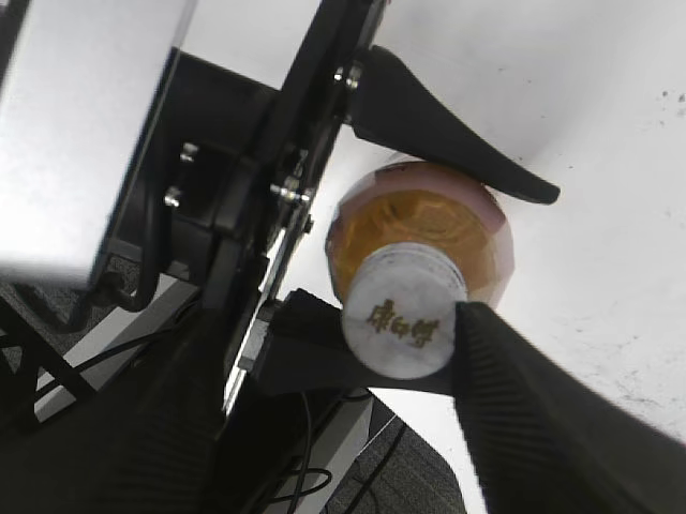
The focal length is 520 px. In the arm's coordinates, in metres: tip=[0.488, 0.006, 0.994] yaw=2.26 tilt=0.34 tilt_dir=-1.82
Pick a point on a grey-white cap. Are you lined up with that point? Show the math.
Grey-white cap: pixel (405, 288)
Where the gripper would land: (345, 337)
Gap right in the image ≈ 0.014 m
Gap up in the image ≈ 0.013 m
Image right, in the arm's axes = (cos(yaw), sin(yaw)) = (cos(2.26), sin(2.26)) = (-0.636, 0.772)
Image up, in the arm's axes = (-sin(yaw), cos(yaw)) = (-0.772, -0.636)
Move = gap right × image right + gap up × image up = 0.014 × (-0.636, 0.772) + 0.013 × (-0.772, -0.636) = (-0.019, 0.003) m
Target = tip + move = (0.488, 0.006) + (-0.019, 0.003) = (0.469, 0.009) m
Distance to move = √((-0.019)² + 0.003²) = 0.019 m
Lined up (within 0.02 m)? 0.019 < 0.02, so yes
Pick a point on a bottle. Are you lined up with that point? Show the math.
Bottle: pixel (393, 261)
Where the gripper would land: (345, 337)
Gap right in the image ≈ 0.012 m
Gap up in the image ≈ 0.019 m
Image right, in the arm's axes = (cos(yaw), sin(yaw)) = (cos(2.26), sin(2.26)) = (-0.636, 0.772)
Image up, in the arm's axes = (-sin(yaw), cos(yaw)) = (-0.772, -0.636)
Move = gap right × image right + gap up × image up = 0.012 × (-0.636, 0.772) + 0.019 × (-0.772, -0.636) = (-0.022, -0.003) m
Target = tip + move = (0.488, 0.006) + (-0.022, -0.003) = (0.466, 0.003) m
Distance to move = √((-0.022)² + (-0.003)²) = 0.022 m
Lined up (within 0.02 m)? 0.022 ≥ 0.02, so no
